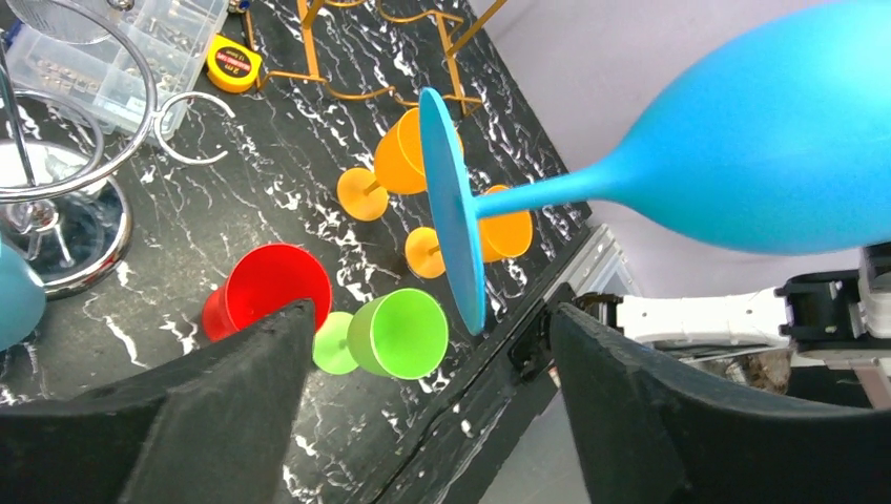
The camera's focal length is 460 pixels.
Q1. How far in the gripper's pointing direction does the blue cup lie beyond the fingertips, in cm? Reply in plain English.
A1. 8.5 centimetres in the pointing direction.

Q2. Determine the left-right offset of the blue cup from the fingertips. Give it in cm. Reply in plain English.
A2. For the blue cup: 26.8 centimetres left.

